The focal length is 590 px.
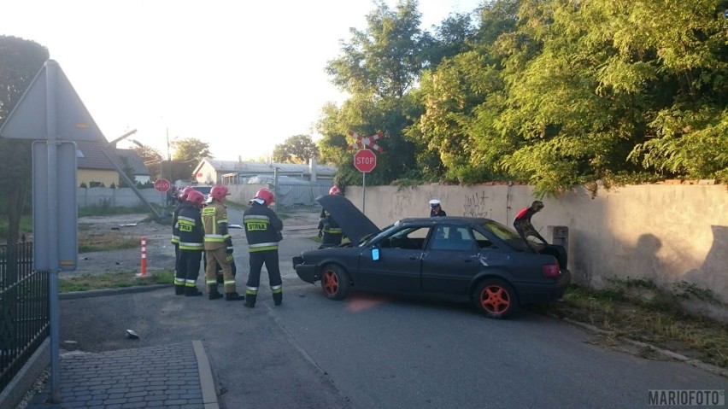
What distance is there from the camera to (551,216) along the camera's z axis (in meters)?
10.8

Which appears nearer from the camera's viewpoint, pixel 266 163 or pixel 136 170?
pixel 136 170

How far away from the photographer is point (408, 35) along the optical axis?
61.2 ft

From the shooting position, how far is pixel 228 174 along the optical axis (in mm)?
60281

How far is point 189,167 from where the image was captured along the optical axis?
252ft

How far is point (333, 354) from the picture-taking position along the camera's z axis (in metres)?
6.47

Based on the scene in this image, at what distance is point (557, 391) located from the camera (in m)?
5.34

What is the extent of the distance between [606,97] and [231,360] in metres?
6.95

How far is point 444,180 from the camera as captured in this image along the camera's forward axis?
1430cm

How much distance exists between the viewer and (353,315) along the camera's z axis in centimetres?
839

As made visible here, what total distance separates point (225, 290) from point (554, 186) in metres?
5.87

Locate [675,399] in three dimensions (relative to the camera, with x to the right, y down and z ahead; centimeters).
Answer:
(277, 173, 524)

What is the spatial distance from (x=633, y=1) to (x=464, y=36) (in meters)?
9.75

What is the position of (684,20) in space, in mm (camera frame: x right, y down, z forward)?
(4448, -2547, 8156)

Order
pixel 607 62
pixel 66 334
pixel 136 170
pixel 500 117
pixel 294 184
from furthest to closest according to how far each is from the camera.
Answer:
1. pixel 136 170
2. pixel 294 184
3. pixel 500 117
4. pixel 607 62
5. pixel 66 334

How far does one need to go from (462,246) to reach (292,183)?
34975mm

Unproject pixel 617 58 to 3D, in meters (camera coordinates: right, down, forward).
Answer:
(4.02, -2.32, 9.34)

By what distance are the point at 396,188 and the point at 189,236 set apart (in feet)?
24.9

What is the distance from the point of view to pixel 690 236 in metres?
8.16

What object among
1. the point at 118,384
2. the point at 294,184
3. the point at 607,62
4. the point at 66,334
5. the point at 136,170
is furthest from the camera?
the point at 136,170

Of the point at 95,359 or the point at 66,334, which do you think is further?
the point at 66,334

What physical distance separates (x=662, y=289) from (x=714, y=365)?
2.43m

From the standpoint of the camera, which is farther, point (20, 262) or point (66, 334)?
point (66, 334)
